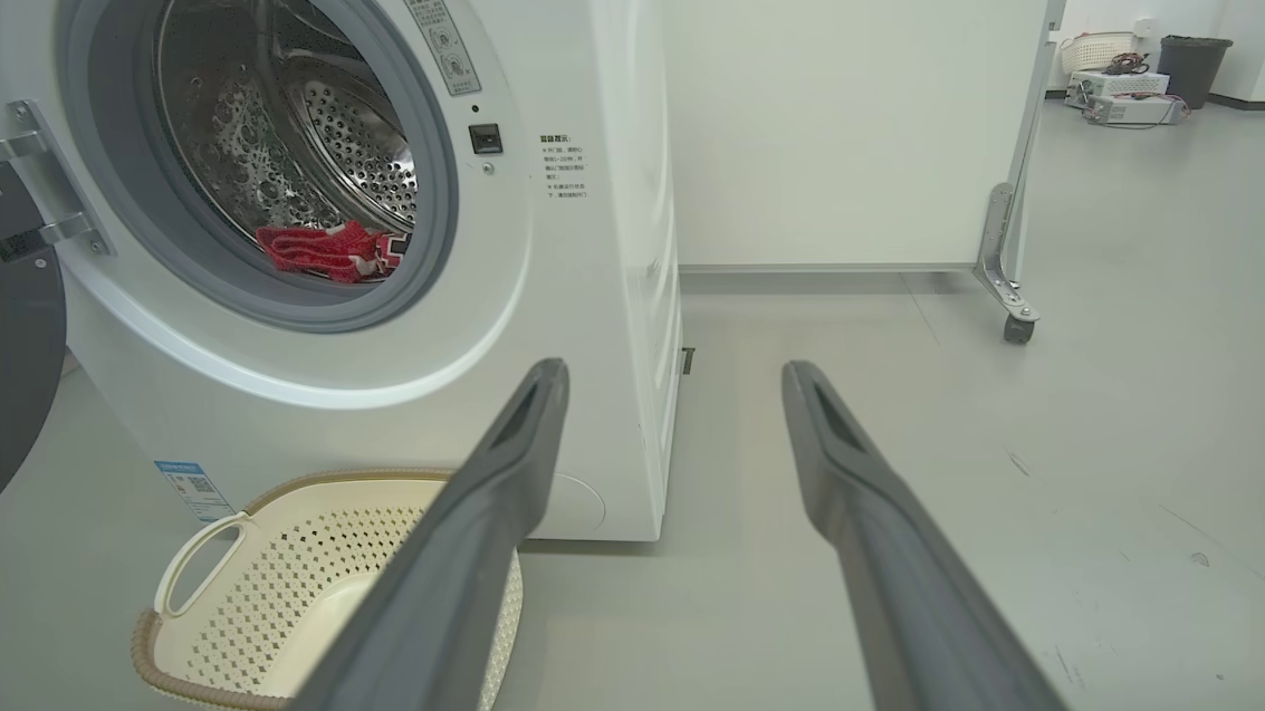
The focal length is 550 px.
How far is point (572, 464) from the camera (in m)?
0.54
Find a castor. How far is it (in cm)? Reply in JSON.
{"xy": [1015, 329], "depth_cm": 88.5}
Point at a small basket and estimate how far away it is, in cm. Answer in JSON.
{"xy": [1096, 54], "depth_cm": 225.2}
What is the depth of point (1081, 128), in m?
2.05
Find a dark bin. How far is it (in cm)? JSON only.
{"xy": [1192, 70], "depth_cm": 200.8}
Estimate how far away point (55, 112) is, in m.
0.40
